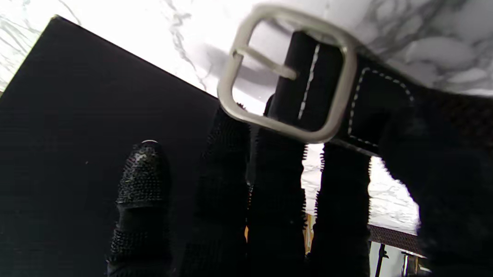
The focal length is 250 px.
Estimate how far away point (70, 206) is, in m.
0.12
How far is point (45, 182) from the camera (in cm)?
12.1
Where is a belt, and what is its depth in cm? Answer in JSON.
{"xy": [320, 112], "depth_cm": 8.9}
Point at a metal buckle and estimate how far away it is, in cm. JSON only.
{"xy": [267, 11], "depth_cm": 9.1}
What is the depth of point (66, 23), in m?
0.13
